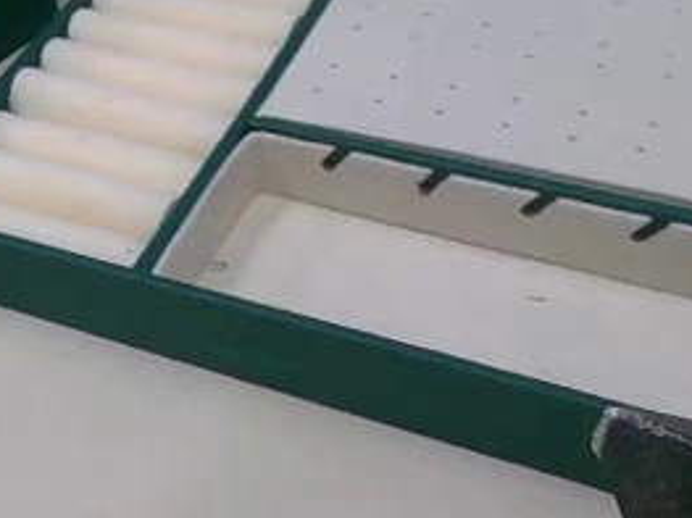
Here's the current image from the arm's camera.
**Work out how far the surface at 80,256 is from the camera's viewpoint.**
208 mm

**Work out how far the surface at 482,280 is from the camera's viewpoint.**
226 mm

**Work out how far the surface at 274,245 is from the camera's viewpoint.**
234 mm

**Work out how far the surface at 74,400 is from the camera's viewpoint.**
207 mm

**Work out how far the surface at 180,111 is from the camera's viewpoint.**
248 mm

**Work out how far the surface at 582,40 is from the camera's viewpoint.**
258 mm

